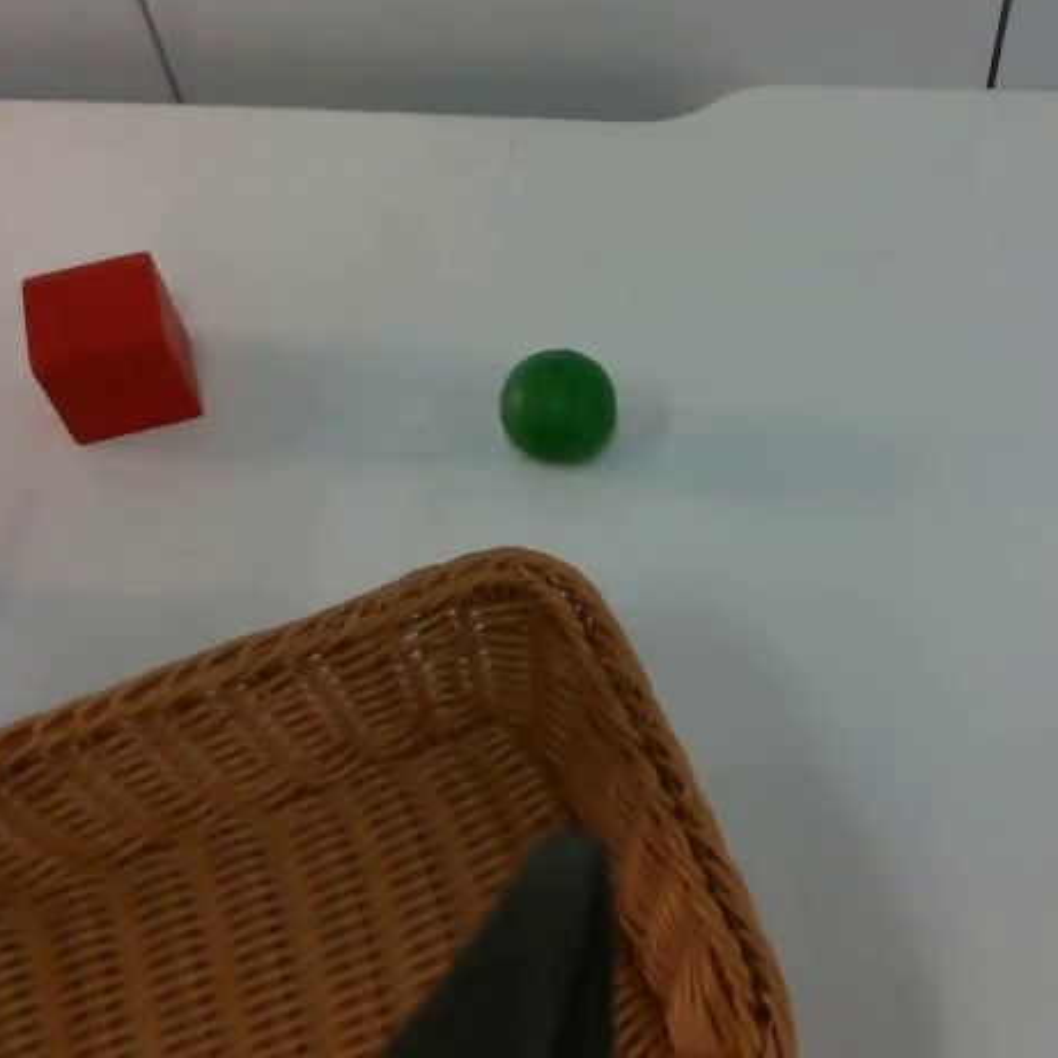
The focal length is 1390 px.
the green ball near (561, 405), width
About 44 mm
Distance of the red cube near (111, 345) relative to the green ball near (561, 405)?
About 168 mm
What distance separates the red cube near (111, 345) from the camera?
About 524 mm
